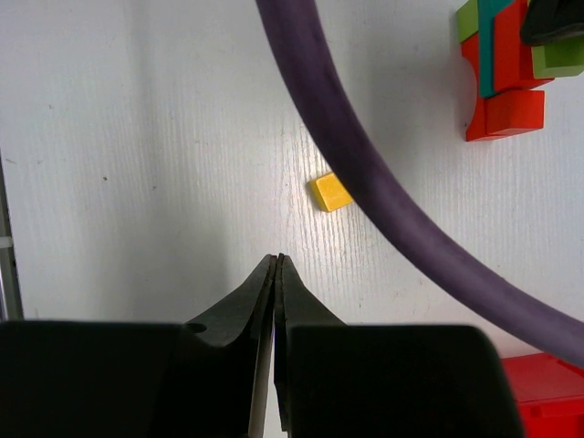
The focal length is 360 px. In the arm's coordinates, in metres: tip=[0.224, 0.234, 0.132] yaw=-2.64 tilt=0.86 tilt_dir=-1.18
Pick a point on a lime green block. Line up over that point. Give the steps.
Lime green block: at (467, 15)
Spot straight below the gripper: (264, 240)
Gap right in the picture ≈ 0.147 m
Gap up in the picture ≈ 0.166 m
Picture right, in the arm's axes = (cos(yaw), sin(yaw)) = (cos(-2.64), sin(-2.64)) = (-0.877, -0.481)
Picture up, in the arm's axes = (-sin(yaw), cos(yaw)) = (0.481, -0.877)
Move = gap right × picture right + gap up × picture up = 0.147 × (-0.877, -0.481) + 0.166 × (0.481, -0.877) = (-0.049, -0.216) m
New position = tip + move = (0.224, 0.234) + (-0.049, -0.216) = (0.175, 0.018) m
Length of the move = √((-0.049)² + (-0.216)²) = 0.221 m
Lined up before the move (within 0.02 m)? 0.221 ≥ 0.02, so no
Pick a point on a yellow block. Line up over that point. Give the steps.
Yellow block: at (331, 195)
Spot straight below the gripper: (264, 240)
Gap right in the picture ≈ 0.044 m
Gap up in the picture ≈ 0.033 m
Picture right, in the arm's axes = (cos(yaw), sin(yaw)) = (cos(-2.64), sin(-2.64)) = (-0.877, -0.481)
Picture up, in the arm's axes = (-sin(yaw), cos(yaw)) = (0.481, -0.877)
Move = gap right × picture right + gap up × picture up = 0.044 × (-0.877, -0.481) + 0.033 × (0.481, -0.877) = (-0.023, -0.050) m
New position = tip + move = (0.224, 0.234) + (-0.023, -0.050) = (0.201, 0.184) m
Length of the move = √((-0.023)² + (-0.050)²) = 0.055 m
Lined up before the move (within 0.02 m)? 0.055 ≥ 0.02, so no
